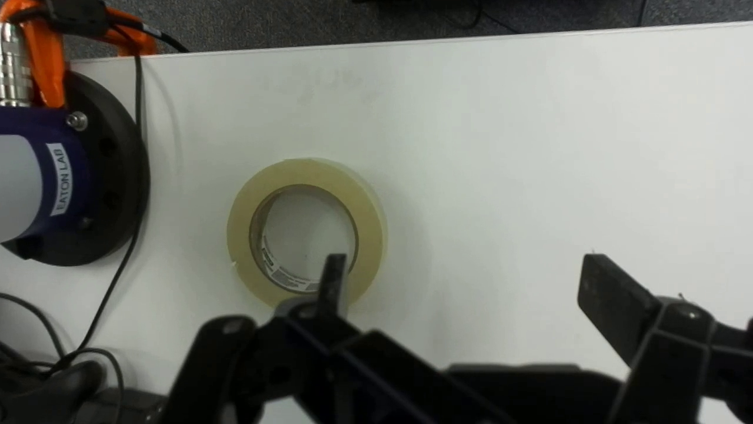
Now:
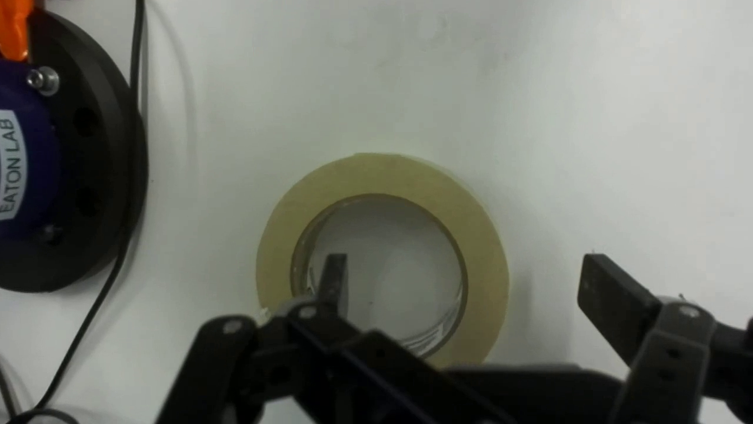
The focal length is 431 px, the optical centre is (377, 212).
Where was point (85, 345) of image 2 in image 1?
[112, 302]
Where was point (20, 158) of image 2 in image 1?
[68, 173]
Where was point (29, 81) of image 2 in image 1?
[68, 122]
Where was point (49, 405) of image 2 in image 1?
[88, 346]
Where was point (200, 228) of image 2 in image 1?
[189, 213]
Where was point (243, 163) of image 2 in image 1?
[215, 168]
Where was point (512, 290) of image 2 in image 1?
[392, 239]
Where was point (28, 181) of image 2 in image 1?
[73, 188]
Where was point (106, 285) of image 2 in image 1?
[126, 257]
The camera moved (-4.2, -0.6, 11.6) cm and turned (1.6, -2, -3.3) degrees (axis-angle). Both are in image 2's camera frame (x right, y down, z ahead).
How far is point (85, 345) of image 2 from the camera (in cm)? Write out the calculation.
Match in image 1: (112, 302)
Lens distortion: small
With the camera's turn undone = (112, 302) rotated by (-1.6, 2, 3.3) degrees = (126, 298)
Disparity in y = 298 - 345 = -47 px
Pixels from centre = 298 - 212 = 86 px
Depth = (focal length · move down - pixels from centre · move ahead) / disparity = (431 · (-0.6) - 86 · 11.6) / (-47) = (-258.6 - 997.6) / (-47) = -1256.2 / (-47) = 26.7 cm
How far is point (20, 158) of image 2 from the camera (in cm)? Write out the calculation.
Match in image 1: (68, 173)
Lens distortion: small
With the camera's turn undone = (68, 173) rotated by (-1.6, 2, 3.3) degrees = (93, 169)
Disparity in x = 93 - 20 = 73 px
Pixels from centre = 93 - 377 = -284 px
Depth = (focal length · move right - pixels from centre · move ahead) / disparity = (431 · (-4.2) - (-284) · 11.6) / 73 = (-1810.2 - (-3294.4)) / 73 = 1484.2 / 73 = 20.3 cm
